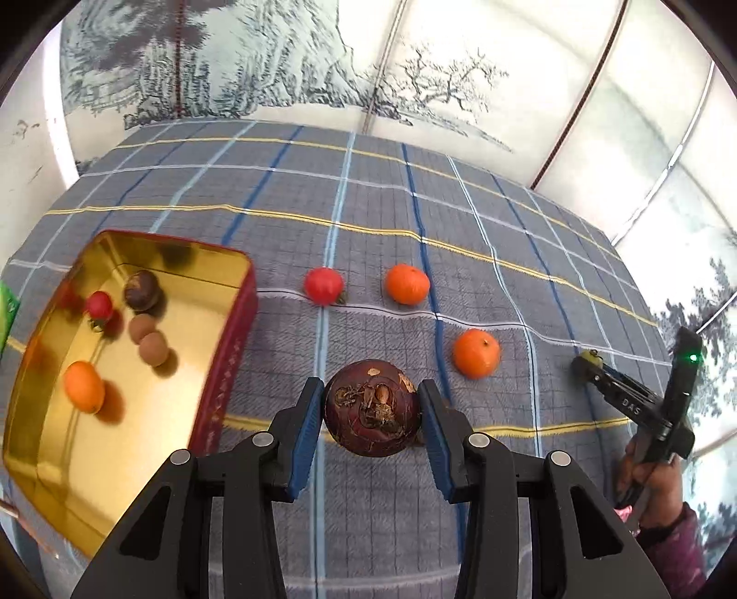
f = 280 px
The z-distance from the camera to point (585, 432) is 21.8 cm.
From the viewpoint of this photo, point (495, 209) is 43.2 cm away.
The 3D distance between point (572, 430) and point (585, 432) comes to 2.4 cm.
